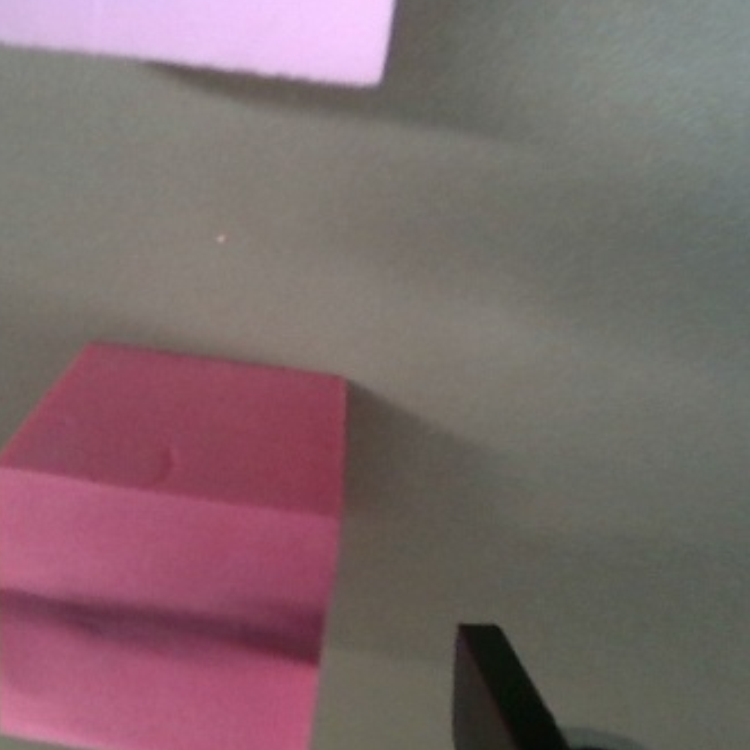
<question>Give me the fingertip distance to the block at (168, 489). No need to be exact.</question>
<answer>4 cm</answer>
